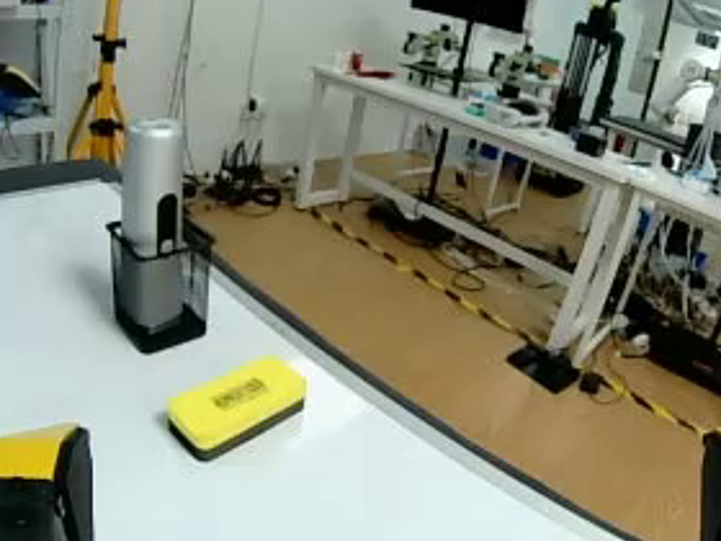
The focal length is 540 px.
dist the probe @ (155, 194) to the spot at (305, 495)	25cm
dist the spot at (539, 485) to the spot at (482, 11)	234cm
dist the spot at (593, 45) to the spot at (387, 32)	166cm
dist the spot at (619, 361) to the spot at (614, 269)	41cm
the probe @ (155, 194) depth estimate	39cm
distance camera to the spot at (305, 495)	36cm
which farther the spot at (619, 361) vs the spot at (387, 32)	The spot at (387, 32)
